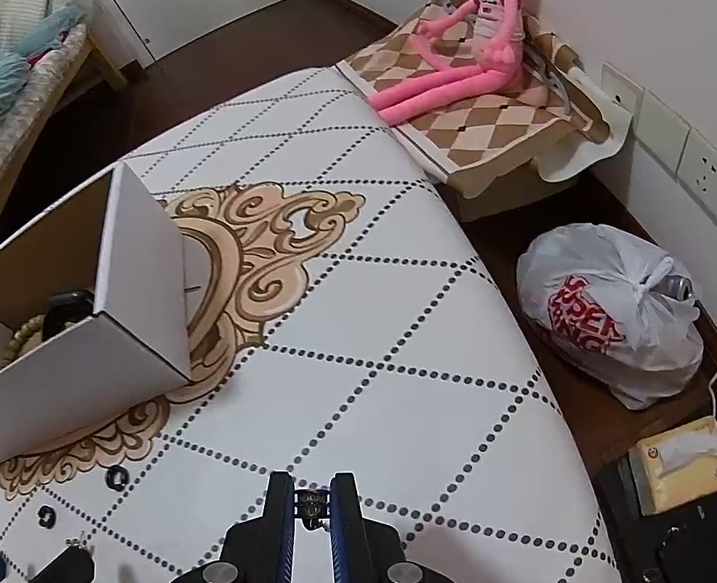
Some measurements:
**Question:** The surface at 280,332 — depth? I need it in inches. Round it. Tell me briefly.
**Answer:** Measured from the camera, the surface at 280,332 is 9 inches away.

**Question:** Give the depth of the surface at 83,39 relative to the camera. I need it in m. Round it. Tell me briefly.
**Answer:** From the lens, the surface at 83,39 is about 1.43 meters away.

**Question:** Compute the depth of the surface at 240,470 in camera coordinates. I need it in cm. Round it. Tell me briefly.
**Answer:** Measured from the camera, the surface at 240,470 is 18 centimeters away.

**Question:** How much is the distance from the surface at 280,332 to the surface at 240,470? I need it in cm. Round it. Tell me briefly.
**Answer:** Measured point to point, the surface at 280,332 and the surface at 240,470 are 7 centimeters apart.

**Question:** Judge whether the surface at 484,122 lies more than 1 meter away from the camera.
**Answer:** no

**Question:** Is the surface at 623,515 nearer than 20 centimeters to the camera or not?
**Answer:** no

